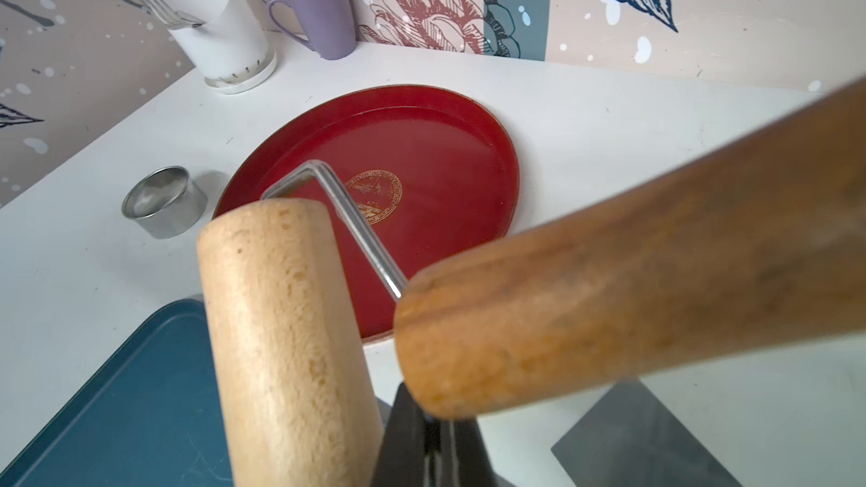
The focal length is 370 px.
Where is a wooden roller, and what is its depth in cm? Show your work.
Pixel: (297, 398)
Edges: (217, 376), (362, 352)
Apparent size = √((362 − 217)² + (376 − 352)²) = 147 px
Actual size ≈ 3.7 cm
Distance from the camera = focal length × actual size ÷ apparent size = 370 × 3.7 ÷ 147 = 9.3 cm
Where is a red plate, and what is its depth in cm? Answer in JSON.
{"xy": [417, 148], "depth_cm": 41.0}
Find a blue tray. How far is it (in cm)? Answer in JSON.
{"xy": [127, 457], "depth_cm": 25.5}
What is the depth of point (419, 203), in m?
0.358
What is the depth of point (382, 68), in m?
0.540
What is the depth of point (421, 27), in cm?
54.6
